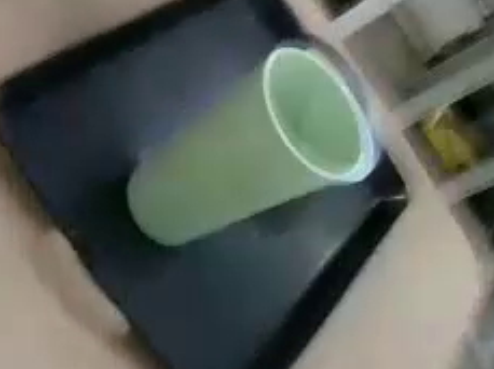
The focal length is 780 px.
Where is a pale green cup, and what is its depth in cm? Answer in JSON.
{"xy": [221, 178], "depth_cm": 47.6}
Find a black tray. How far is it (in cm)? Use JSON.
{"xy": [225, 307], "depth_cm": 59.0}
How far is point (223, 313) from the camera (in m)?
0.587
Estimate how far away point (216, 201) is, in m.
0.495
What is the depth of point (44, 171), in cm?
52.1
